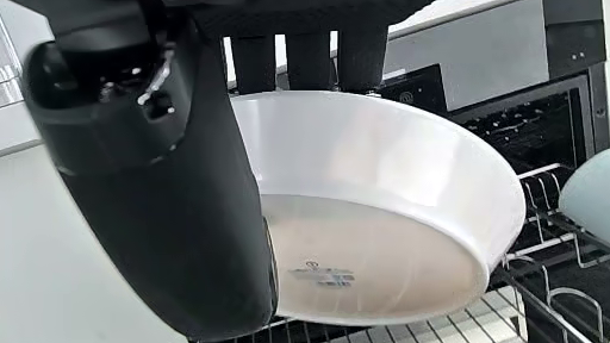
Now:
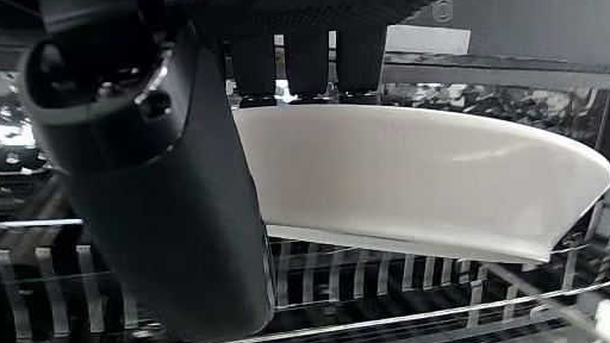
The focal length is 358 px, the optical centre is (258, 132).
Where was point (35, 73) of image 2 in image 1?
on the gripper
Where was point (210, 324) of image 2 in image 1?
on the gripper
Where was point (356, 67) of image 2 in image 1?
on the gripper
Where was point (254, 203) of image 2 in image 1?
on the gripper
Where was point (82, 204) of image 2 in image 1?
on the gripper
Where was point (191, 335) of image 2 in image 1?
on the gripper
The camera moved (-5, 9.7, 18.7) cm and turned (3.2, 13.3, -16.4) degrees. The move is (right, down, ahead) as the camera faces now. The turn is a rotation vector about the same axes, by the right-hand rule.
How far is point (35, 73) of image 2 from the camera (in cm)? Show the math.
In image 1: it moves with the camera, so can't triangulate
Depth ≈ 5.7 cm
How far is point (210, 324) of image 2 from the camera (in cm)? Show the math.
In image 1: it moves with the camera, so can't triangulate
Depth ≈ 8.9 cm
